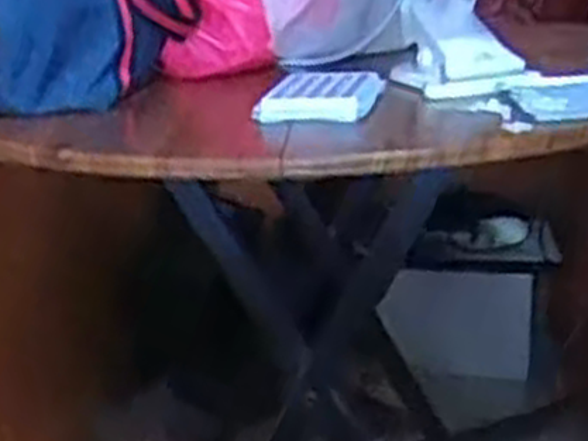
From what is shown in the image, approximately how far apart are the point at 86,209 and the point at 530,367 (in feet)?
2.828

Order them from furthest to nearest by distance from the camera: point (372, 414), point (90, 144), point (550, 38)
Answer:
point (372, 414), point (550, 38), point (90, 144)

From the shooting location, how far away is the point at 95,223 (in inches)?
61.40

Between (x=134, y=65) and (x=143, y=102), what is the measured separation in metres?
0.036

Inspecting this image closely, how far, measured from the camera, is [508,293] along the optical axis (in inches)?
74.92

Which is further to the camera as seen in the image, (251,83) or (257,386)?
(257,386)

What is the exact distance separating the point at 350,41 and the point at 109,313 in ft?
2.159

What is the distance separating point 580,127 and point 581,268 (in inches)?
38.30

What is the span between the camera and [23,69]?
40.96 inches

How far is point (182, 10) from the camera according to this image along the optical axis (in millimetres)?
1107

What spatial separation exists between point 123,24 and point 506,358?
1.160m

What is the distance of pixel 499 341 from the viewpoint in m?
1.950

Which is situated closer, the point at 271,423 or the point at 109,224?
the point at 109,224

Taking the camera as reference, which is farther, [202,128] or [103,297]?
[103,297]

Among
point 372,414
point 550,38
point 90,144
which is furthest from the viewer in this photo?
point 372,414

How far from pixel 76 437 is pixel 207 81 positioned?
792 millimetres

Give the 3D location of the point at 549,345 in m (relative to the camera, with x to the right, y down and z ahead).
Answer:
(0.430, 0.213, 1.947)

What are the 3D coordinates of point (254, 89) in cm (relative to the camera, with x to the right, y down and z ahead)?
(-4.0, -13.2, 112.2)

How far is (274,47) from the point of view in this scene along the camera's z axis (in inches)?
45.35

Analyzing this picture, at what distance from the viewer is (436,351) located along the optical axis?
197.5cm

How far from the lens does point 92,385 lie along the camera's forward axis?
1.702 metres

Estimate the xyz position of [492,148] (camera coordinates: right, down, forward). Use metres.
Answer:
(0.151, -0.055, 0.874)

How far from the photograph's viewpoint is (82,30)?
1.008 metres
